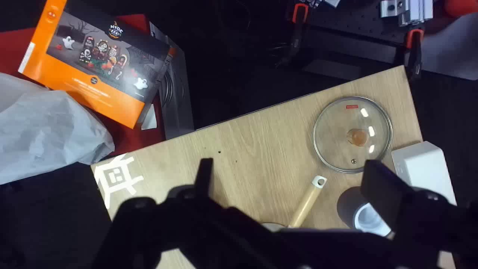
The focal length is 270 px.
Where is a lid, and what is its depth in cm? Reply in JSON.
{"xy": [352, 128], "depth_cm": 61.8}
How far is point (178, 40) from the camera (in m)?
1.372
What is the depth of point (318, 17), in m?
0.606
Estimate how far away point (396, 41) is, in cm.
60.9
